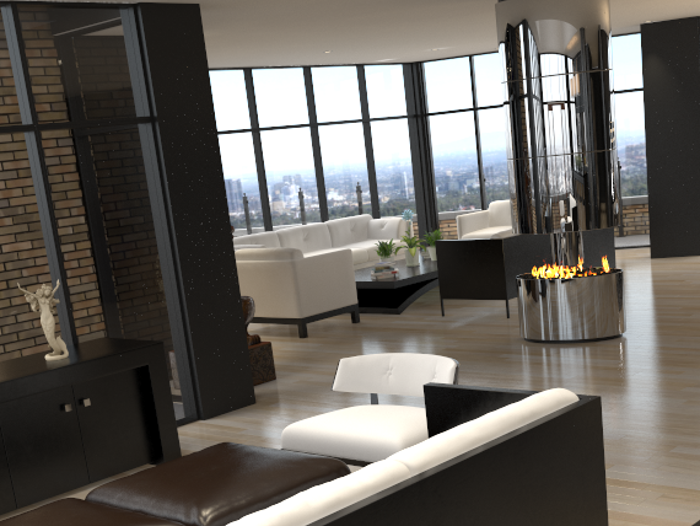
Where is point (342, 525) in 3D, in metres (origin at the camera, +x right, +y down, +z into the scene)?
(-0.02, 0.72, 2.91)

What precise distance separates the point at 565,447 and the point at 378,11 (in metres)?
5.99

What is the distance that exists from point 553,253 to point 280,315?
2944 millimetres

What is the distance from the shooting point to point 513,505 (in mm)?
3508

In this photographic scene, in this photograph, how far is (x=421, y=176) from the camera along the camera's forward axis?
15515 mm

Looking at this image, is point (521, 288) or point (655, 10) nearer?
point (521, 288)

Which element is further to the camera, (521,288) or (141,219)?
(521,288)

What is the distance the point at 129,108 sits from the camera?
23.8 feet

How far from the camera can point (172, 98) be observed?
7.38 meters

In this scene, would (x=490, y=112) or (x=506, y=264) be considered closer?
(x=506, y=264)

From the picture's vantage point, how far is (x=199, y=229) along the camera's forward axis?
7510 millimetres

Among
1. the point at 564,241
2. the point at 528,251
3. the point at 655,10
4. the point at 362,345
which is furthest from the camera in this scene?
the point at 655,10

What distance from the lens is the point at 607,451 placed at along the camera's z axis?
569cm

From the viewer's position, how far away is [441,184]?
51.1 feet

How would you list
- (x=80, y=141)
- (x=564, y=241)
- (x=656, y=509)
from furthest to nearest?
(x=564, y=241) → (x=80, y=141) → (x=656, y=509)

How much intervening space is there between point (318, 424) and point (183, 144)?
2865 millimetres

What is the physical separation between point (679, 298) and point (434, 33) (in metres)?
3.70

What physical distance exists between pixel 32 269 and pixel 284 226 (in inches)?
278

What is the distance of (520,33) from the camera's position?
858cm

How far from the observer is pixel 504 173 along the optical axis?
1522cm

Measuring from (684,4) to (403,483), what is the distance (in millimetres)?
9302

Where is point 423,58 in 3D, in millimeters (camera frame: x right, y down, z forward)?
(976, -2666, 14872)

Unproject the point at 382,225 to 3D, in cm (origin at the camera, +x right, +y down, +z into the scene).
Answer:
(42, -46, 1403)
